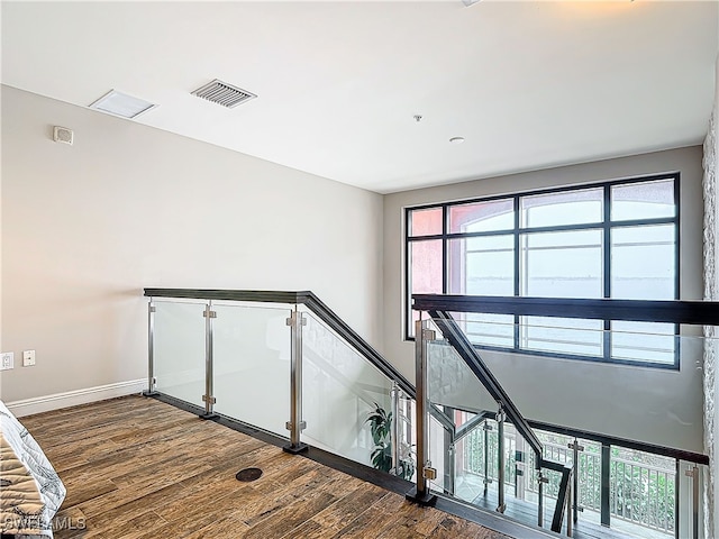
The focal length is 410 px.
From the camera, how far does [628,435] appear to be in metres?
2.61

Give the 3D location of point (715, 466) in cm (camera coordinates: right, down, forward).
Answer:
(194, 108, 225)

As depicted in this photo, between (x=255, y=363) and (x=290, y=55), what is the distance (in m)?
2.27

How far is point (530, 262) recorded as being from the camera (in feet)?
19.2

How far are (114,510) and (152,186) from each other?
3047 mm

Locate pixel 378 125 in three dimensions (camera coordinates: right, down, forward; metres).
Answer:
(0.18, -1.41, 4.02)

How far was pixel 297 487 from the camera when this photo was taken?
2205 millimetres

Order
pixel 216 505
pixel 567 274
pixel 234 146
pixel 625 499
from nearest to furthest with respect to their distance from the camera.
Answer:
pixel 216 505 → pixel 625 499 → pixel 234 146 → pixel 567 274

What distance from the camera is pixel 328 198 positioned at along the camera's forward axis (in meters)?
6.19

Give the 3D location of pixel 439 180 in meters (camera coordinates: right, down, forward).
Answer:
(1.21, -1.35, 6.24)

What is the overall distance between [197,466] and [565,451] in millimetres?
2448

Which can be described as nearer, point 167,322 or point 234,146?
point 167,322

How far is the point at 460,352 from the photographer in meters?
2.29

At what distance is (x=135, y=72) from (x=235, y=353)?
2.26 m

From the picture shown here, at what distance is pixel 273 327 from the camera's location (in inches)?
120

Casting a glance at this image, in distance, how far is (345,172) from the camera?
581 centimetres

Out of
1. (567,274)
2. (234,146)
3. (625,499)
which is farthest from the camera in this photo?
(567,274)

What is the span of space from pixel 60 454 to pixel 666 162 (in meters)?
6.30

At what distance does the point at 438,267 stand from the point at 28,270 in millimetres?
5237

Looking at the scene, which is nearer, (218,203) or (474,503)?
(474,503)

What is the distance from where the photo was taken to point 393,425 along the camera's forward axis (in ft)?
12.8

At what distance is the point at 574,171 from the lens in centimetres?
535
